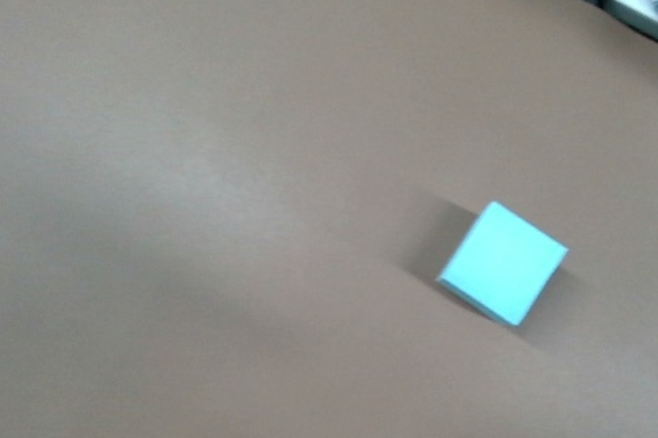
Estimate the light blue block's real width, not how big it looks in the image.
Approx. 0.059 meters
